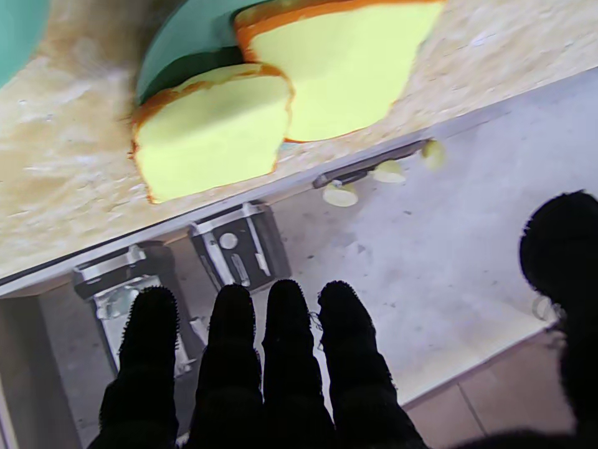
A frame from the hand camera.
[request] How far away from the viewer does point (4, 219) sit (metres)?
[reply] 0.284 m
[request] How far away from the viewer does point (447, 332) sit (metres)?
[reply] 0.447 m
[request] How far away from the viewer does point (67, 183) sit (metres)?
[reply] 0.265 m
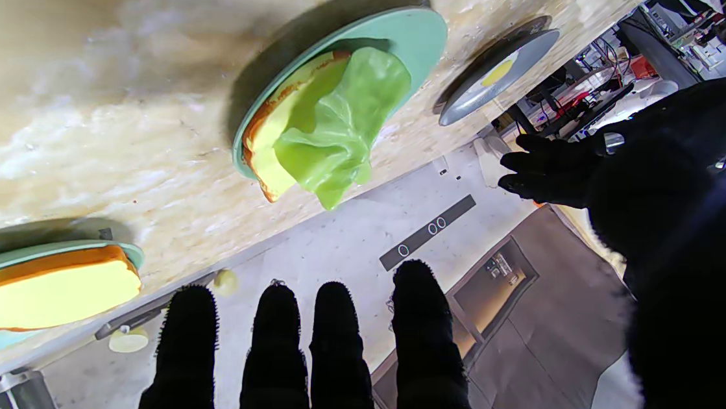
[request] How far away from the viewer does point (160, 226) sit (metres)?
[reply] 0.325 m
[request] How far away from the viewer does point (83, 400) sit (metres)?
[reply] 0.425 m
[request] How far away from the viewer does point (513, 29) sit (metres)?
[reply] 0.398 m
